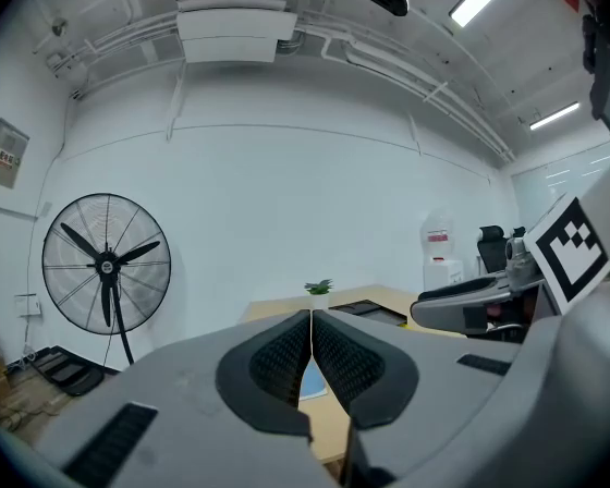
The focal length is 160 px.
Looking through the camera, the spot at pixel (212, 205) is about 1.0 m away.
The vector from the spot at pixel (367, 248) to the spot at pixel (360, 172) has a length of 0.7 m.
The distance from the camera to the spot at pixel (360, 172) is 1.3 m.
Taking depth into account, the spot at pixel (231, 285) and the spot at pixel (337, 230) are 0.8 m apart.
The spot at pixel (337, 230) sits 1.2 m from the camera.
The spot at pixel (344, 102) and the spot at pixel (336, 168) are 0.9 m apart.
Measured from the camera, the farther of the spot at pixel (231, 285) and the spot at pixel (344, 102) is the spot at pixel (344, 102).
